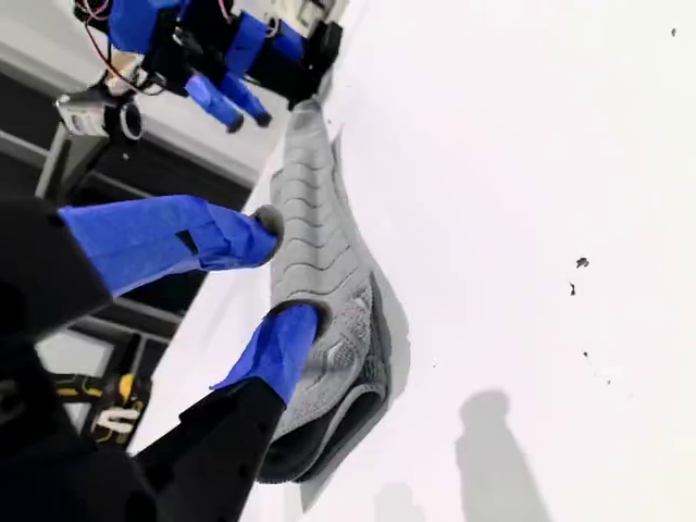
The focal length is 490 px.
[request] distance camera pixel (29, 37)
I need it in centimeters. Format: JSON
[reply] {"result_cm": 205.0}
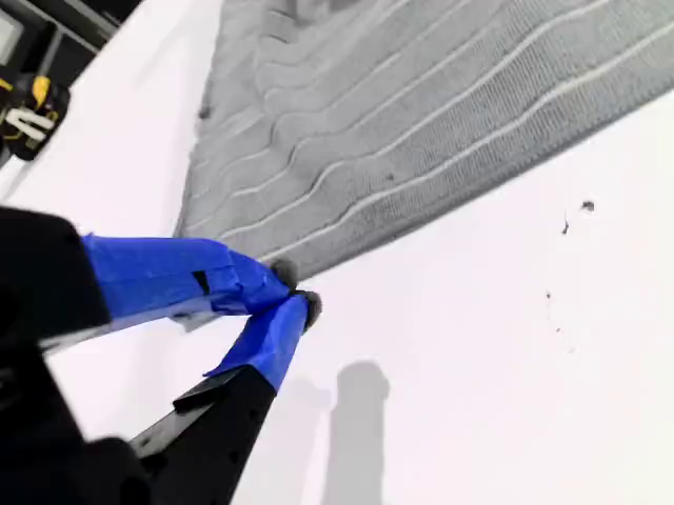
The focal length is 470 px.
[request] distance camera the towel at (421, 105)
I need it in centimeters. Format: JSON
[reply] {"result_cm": 20.4}
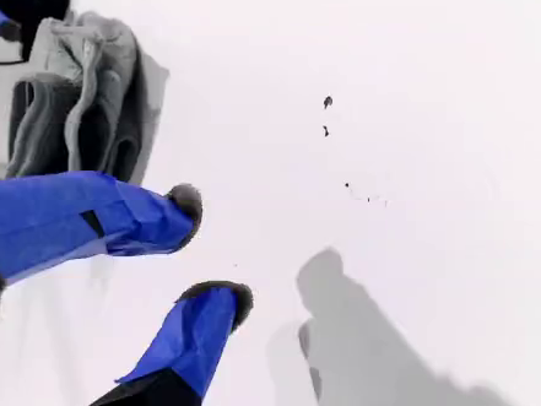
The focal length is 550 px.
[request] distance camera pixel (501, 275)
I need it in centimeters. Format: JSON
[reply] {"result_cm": 10.7}
